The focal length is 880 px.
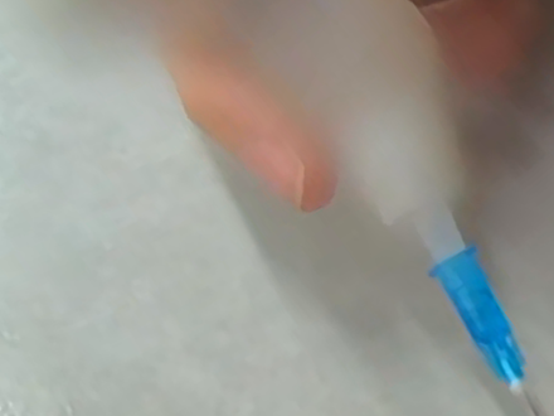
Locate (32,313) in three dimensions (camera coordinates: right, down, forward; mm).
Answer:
(-37, 16, 141)

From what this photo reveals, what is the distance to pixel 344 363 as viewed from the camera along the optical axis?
13.3 cm

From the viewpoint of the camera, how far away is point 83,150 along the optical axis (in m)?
0.166

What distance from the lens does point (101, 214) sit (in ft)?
0.504

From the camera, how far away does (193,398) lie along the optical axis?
13.0 cm

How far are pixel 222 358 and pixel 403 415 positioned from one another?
0.028m

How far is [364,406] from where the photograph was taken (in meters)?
0.128

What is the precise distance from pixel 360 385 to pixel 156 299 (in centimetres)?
3.5

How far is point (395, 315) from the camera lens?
0.138 meters

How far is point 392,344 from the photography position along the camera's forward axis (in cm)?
13.5

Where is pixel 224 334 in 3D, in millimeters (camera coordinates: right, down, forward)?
(-8, 19, 137)

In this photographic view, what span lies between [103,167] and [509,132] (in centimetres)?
7.3

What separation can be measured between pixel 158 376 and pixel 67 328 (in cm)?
1.7

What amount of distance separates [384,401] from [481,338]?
2.0 centimetres

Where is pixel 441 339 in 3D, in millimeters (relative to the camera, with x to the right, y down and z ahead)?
(25, 20, 135)

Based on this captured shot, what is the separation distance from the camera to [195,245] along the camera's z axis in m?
0.150

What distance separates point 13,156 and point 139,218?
30mm

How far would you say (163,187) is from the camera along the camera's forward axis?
159 millimetres
